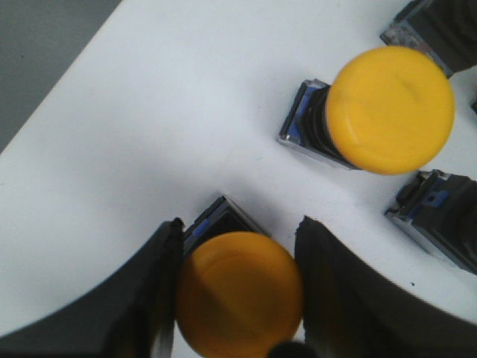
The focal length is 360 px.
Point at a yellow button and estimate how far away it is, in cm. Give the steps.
Pixel: (390, 102)
Edges: (326, 110), (454, 110)
Size in pixels = 454 - 326 = 128 px
Physical size ≈ 3.8 cm
Depth = focal length × physical size / size in pixels = 360 × 3.8 / 128 = 10.7 cm
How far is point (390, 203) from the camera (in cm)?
18.5
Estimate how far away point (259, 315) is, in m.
0.10
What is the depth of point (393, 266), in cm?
18.5
